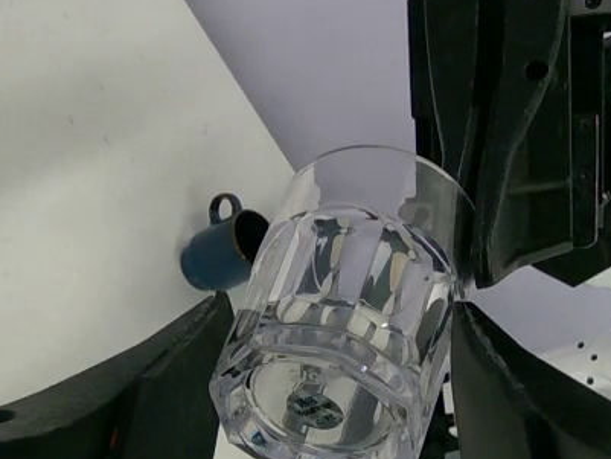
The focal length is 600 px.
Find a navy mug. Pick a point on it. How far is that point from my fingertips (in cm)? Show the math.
Where the fingertips would meet: pixel (339, 311), depth ≈ 14.9 cm
Navy mug: pixel (218, 258), depth ≈ 55.1 cm
Ahead = object depth - fingertip depth = 55.1 - 14.9 = 40.2 cm
Right of the fingertips ≈ -12.8 cm
Down from the fingertips ≈ -0.1 cm
Straight-line distance = √(ahead² + right² + down²) = √(40.2² + (-12.8)² + (-0.1)²) = 42.2 cm
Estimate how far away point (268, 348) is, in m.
0.12
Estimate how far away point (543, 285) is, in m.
0.88
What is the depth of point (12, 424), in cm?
7.1
